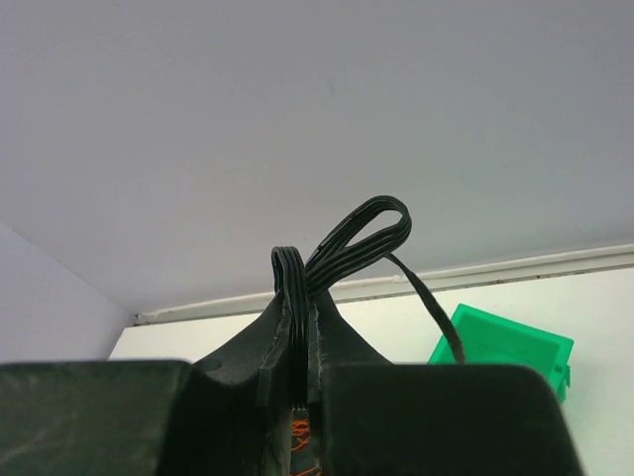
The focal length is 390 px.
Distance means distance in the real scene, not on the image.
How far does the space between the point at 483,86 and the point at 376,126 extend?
0.114 meters

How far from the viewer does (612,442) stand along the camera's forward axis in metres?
0.375

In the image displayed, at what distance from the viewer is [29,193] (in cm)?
62.4

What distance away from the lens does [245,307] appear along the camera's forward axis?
73.7 centimetres

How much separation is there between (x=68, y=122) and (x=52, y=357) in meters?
0.470

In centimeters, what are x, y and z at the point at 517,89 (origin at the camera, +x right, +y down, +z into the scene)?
(19.5, -14.8, 38.0)

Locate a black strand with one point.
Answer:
(362, 233)

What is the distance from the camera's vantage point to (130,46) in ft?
1.343

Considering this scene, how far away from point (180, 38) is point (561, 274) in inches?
21.48

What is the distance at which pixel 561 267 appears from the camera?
526mm

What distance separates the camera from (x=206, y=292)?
771 millimetres

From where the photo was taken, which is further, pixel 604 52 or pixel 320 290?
pixel 604 52

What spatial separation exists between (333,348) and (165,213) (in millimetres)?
583

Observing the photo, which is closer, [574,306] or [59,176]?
[574,306]

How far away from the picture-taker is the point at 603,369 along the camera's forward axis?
418 mm

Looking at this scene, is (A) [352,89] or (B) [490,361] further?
(B) [490,361]

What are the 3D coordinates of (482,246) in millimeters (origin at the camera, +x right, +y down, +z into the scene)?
(233, 8, 555)

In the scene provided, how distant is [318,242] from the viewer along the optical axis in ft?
1.989
